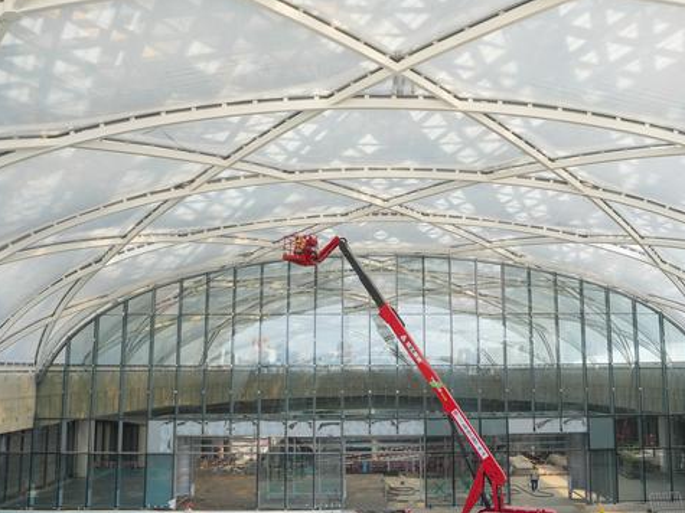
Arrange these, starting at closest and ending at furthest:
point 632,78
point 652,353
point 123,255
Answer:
point 632,78, point 123,255, point 652,353

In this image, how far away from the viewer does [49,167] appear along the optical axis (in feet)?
64.3

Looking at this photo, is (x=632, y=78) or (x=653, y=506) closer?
(x=632, y=78)

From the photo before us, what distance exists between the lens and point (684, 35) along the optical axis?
1321 cm

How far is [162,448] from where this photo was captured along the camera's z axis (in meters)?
35.0

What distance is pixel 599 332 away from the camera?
35.8 metres

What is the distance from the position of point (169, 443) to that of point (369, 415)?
10.0 m

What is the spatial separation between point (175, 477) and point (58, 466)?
6.12m

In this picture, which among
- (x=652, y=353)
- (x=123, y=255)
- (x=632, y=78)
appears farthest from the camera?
(x=652, y=353)

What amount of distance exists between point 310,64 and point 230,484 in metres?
24.7

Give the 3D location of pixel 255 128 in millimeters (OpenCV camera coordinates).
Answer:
(-2330, -3467, 19636)

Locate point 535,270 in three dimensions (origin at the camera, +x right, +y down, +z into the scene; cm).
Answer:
(1019, 74, 3638)

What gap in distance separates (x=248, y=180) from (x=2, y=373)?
17.9 meters

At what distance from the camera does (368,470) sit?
34.2m

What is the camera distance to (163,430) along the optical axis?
1384 inches

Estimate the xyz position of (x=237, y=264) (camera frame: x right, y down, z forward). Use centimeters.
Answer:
(-534, 45, 3658)

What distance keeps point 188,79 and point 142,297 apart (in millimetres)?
23044

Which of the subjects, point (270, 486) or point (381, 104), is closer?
point (381, 104)

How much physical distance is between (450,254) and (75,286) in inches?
705

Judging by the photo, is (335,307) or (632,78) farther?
(335,307)

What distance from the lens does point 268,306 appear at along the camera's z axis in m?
36.5

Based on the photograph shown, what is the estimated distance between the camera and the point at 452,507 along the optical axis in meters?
33.1

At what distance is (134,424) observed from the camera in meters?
35.6
